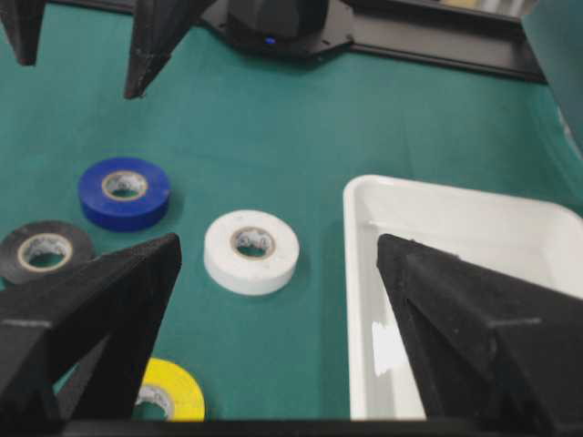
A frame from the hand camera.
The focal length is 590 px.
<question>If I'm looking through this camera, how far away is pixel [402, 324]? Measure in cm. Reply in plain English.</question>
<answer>I'd estimate 13.5 cm.</answer>
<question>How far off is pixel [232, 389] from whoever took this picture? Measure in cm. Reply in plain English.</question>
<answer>Roughly 39.1 cm from the viewpoint.</answer>
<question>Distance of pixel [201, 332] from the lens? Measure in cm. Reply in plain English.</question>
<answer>Roughly 41.9 cm.</answer>
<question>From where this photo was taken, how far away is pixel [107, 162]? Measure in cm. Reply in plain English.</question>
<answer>51.1 cm from the camera.</answer>
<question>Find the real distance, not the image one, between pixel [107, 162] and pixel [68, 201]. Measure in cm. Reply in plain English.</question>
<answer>Just about 4.8 cm.</answer>
